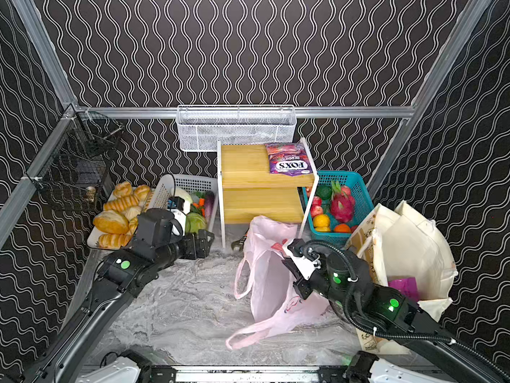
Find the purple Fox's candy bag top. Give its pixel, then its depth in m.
(288, 159), 0.820 m
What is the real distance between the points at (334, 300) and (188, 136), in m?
0.654
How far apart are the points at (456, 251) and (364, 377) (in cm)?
44.2
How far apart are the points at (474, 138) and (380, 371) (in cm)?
65.9
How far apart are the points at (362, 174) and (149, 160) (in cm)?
92.8
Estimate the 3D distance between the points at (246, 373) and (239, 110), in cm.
83.8
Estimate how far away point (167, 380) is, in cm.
75.8
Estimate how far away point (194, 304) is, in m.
0.909
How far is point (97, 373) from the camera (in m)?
0.548
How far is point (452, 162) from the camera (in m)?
0.792
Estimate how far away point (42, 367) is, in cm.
39.1
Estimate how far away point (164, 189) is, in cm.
114.1
